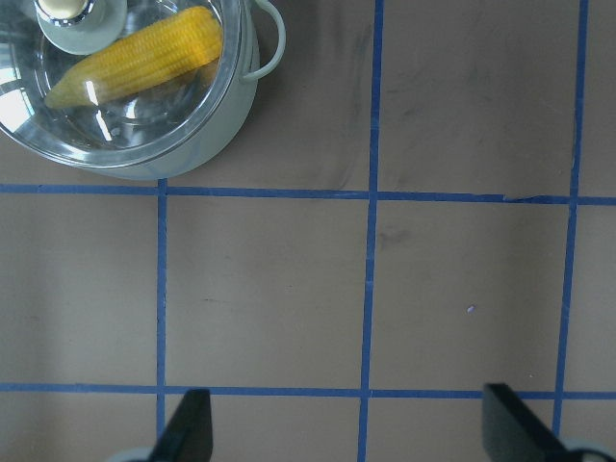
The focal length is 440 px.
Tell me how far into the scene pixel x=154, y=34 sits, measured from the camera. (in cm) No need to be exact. 41
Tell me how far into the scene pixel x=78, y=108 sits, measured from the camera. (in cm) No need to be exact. 42
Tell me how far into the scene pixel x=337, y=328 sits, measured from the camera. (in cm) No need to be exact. 53
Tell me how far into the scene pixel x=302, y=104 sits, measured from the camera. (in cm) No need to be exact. 51
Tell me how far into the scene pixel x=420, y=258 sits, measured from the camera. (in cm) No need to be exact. 52
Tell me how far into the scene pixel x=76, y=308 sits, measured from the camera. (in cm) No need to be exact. 52
